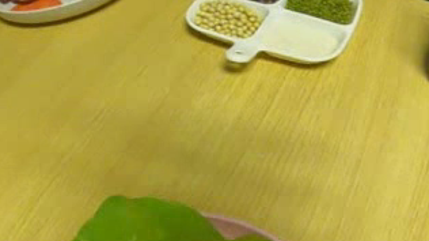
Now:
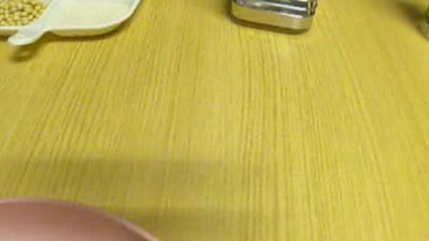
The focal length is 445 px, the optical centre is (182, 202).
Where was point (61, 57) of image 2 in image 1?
[270, 79]
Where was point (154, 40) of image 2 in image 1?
[355, 83]
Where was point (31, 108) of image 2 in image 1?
[238, 126]
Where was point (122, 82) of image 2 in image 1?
[324, 120]
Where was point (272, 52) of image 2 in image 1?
out of view
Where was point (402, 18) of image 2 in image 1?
out of view
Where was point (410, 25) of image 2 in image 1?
out of view
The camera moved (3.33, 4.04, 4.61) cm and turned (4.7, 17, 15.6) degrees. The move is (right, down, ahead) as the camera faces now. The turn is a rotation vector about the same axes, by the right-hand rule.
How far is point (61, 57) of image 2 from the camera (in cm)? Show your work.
Match in image 1: (270, 79)
Lens distortion: too large to triangulate
Depth ≈ 33.1 cm
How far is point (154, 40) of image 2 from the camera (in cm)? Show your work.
Match in image 1: (355, 83)
Lens distortion: too large to triangulate
Depth ≈ 34.4 cm
